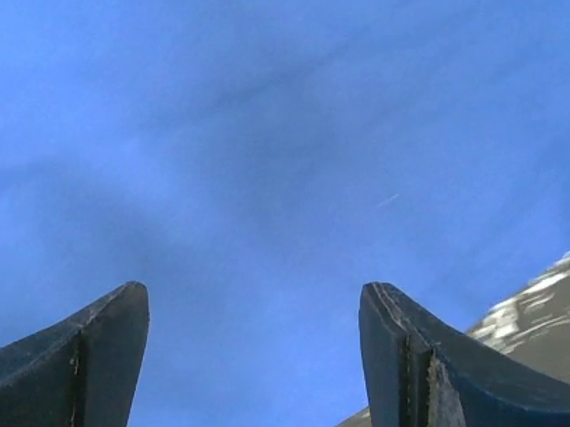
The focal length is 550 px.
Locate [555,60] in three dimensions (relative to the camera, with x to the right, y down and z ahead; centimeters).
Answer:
(12.0, -6.8, 24.5)

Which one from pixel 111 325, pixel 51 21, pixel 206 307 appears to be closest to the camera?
pixel 111 325

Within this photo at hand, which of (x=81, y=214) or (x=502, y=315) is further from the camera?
(x=502, y=315)

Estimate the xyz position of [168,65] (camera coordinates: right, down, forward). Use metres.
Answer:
(-0.050, -0.064, 0.239)

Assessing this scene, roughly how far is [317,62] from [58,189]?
0.425 feet

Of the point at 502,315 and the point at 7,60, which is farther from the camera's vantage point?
the point at 502,315

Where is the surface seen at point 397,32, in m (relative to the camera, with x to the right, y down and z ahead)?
(0.048, -0.078, 0.240)

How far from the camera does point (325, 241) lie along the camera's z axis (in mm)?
259

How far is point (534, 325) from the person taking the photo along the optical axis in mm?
281

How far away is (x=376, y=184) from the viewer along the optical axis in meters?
0.254

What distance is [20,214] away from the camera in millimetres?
251

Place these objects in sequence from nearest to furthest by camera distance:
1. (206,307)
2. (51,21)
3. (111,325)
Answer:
(111,325) → (51,21) → (206,307)

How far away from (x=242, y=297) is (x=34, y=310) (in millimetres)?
101

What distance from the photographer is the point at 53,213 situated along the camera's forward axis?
9.91 inches

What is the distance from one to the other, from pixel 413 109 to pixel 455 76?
0.023m

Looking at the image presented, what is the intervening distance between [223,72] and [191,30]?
0.86 inches

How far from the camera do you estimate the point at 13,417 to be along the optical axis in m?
0.070

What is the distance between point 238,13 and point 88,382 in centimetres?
18.0

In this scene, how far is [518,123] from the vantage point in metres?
0.251

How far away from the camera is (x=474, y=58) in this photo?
24.3cm

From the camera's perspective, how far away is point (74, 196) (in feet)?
0.821

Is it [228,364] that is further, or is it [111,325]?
[228,364]

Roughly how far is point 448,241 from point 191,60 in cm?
14.4
